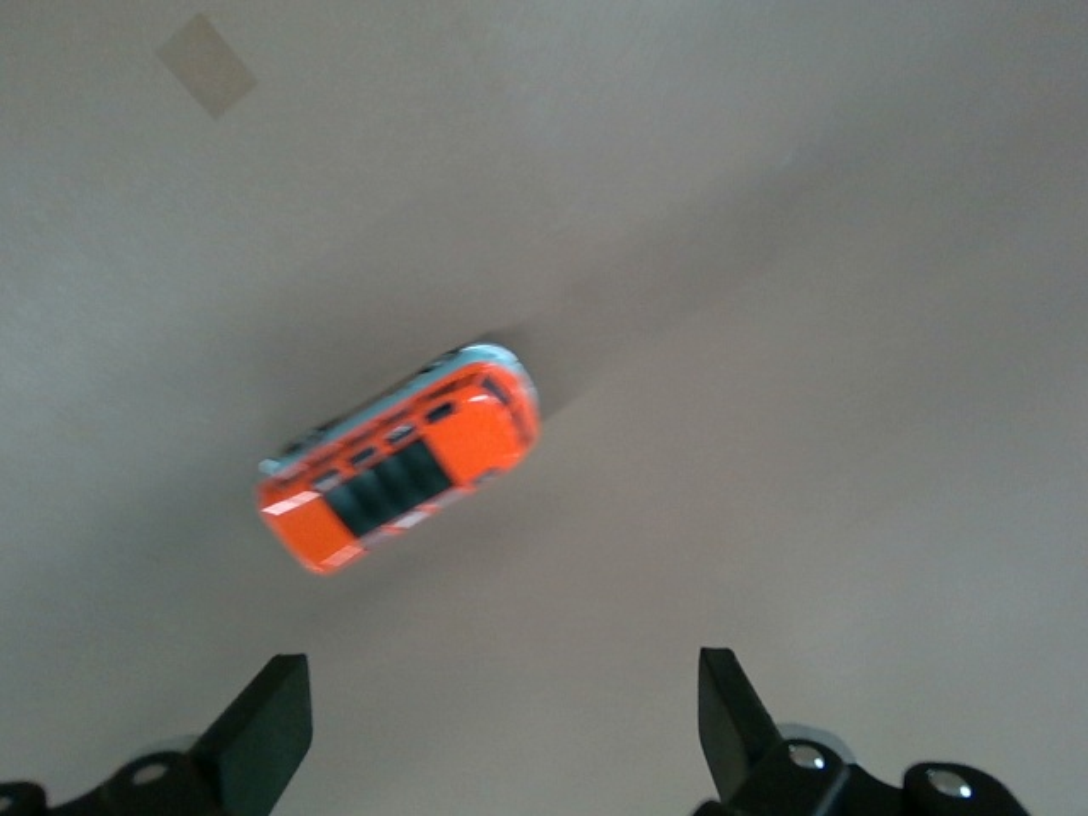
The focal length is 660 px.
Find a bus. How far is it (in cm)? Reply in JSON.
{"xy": [400, 461], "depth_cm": 25.6}
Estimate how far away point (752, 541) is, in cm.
36.2
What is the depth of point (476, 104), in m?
0.261
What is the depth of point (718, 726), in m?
0.131
